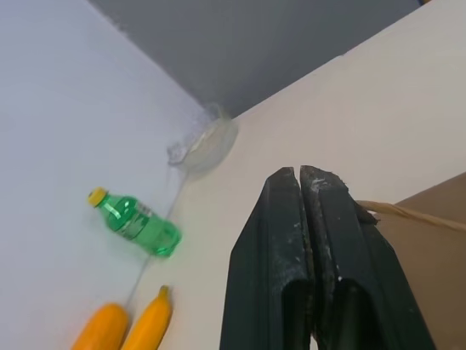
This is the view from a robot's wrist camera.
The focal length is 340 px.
Input: depth of the green bottle
In mm, please. Roughly is fine. Say it as you would aloud.
Output: five hundred eighteen millimetres
Input: In the real world, how long is the green bottle in mm? Roughly is fine. Say it as you would aloud.
Output: one hundred fifty-nine millimetres
Input: How wide is the green bottle, for grasping purposes in mm? Roughly is fine. Say it as you would aloud.
Output: fifty-six millimetres
